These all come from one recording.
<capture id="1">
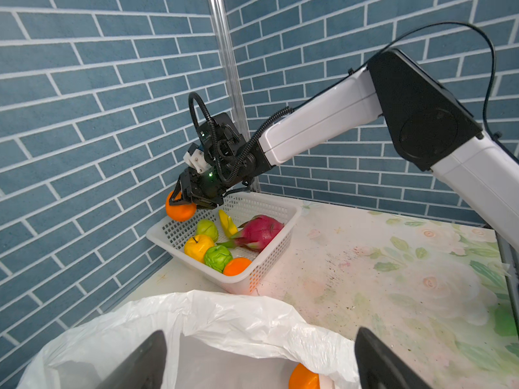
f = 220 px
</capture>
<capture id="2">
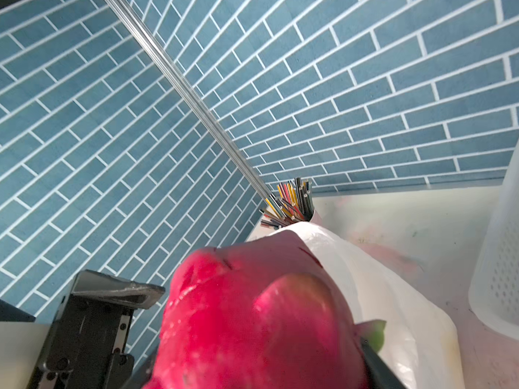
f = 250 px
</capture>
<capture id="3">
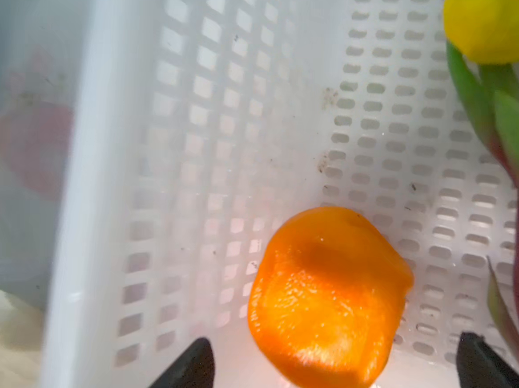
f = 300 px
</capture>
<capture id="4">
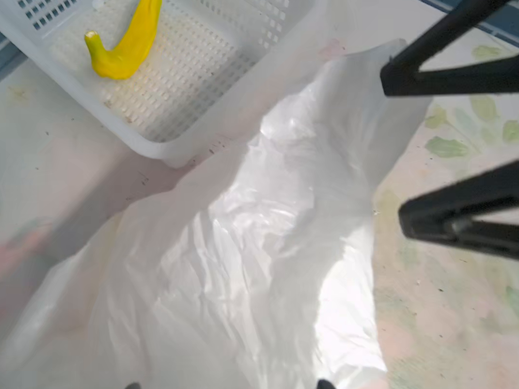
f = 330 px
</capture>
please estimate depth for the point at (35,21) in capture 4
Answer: 41.2 centimeters or so.
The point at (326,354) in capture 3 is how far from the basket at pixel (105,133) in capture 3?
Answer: My estimate is 10.7 centimeters.
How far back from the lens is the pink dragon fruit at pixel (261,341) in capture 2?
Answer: Maybe 6.4 centimeters.
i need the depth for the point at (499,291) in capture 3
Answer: Roughly 12.3 centimeters.
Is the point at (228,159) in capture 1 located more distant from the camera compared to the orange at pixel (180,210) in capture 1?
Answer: nope
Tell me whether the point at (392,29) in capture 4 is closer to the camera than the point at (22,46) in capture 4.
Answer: nope
